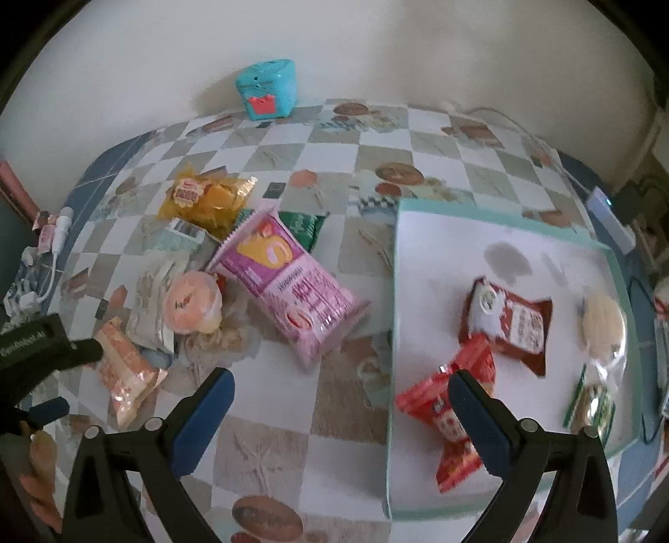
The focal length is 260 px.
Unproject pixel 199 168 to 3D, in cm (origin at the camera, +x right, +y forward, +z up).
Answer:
(-18.9, 28.0, 17.0)

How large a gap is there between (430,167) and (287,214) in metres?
0.177

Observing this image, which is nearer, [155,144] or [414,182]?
[414,182]

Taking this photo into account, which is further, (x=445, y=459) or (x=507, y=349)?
(x=507, y=349)

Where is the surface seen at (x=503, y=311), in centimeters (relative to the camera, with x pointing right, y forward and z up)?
(11.5, 15.4, -1.2)

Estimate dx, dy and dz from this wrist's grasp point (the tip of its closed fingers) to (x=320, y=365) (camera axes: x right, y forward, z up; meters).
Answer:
(-0.014, 0.044, -0.013)

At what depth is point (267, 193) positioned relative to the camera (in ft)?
0.807

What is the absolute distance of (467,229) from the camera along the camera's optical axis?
21.0cm

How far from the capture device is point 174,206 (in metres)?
0.201

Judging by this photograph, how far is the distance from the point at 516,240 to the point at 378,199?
0.146 meters

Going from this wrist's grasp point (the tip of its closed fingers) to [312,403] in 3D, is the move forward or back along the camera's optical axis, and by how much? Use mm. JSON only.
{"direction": "forward", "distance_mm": 33}

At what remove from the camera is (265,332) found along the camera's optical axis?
0.606ft

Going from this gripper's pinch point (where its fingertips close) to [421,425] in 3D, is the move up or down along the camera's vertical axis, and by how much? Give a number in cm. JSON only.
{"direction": "down", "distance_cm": 5.2}

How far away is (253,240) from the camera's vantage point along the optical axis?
15.4 cm

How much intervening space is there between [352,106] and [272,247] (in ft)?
1.058

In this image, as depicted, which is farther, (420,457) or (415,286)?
(415,286)

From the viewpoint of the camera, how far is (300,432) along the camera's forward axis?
0.154 metres

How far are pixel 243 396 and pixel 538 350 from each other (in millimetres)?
215

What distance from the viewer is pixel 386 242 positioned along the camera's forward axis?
0.214 metres

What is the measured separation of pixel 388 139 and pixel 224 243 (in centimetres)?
25.1

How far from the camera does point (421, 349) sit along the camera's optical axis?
0.567 ft

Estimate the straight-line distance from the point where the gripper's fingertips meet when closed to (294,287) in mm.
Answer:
54

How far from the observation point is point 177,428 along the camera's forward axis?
2.38 inches

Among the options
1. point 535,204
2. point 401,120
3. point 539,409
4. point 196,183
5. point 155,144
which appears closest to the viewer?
point 539,409

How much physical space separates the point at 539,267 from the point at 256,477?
0.998ft

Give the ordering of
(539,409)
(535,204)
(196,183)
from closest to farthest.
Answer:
(539,409) → (196,183) → (535,204)

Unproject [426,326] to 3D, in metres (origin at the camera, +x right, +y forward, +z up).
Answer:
(0.064, 0.180, -0.023)
